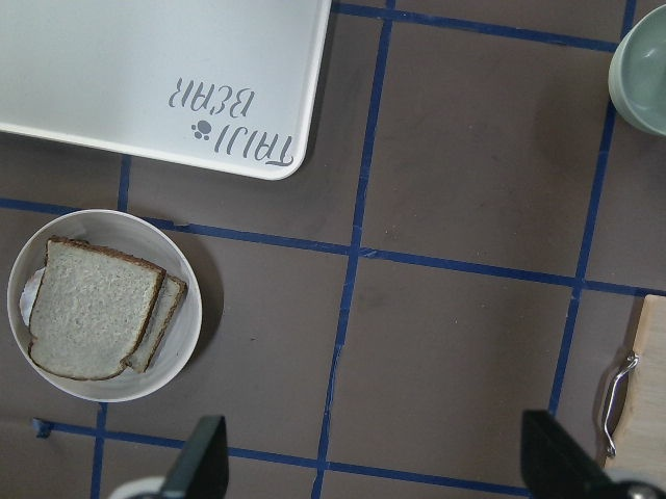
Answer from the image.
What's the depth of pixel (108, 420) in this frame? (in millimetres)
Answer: 529 mm
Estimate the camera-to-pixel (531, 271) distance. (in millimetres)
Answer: 502 mm
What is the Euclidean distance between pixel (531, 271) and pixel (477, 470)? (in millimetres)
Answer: 227 mm
